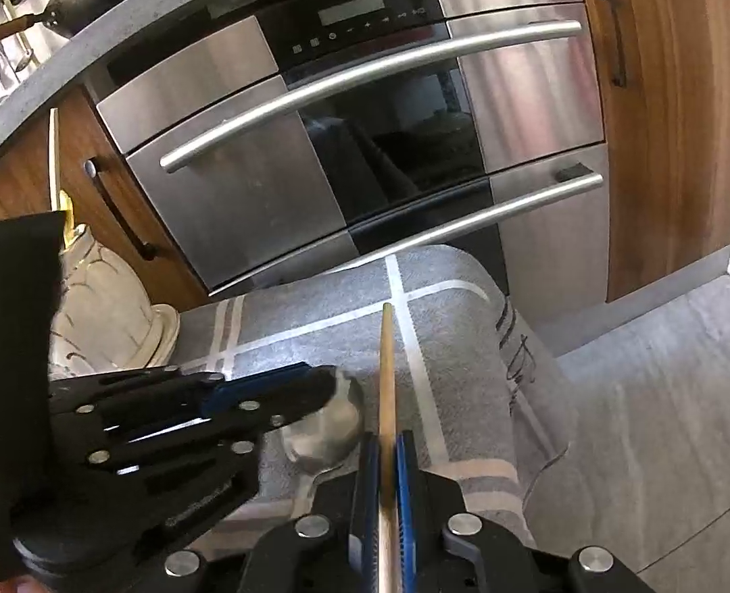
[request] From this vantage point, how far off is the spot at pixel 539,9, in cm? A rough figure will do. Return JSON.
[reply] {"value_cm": 39}
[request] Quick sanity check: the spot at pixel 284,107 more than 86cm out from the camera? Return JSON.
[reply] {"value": false}
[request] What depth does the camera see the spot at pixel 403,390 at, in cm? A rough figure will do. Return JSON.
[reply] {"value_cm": 19}
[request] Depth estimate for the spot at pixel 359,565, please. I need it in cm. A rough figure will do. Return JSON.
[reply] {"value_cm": 7}
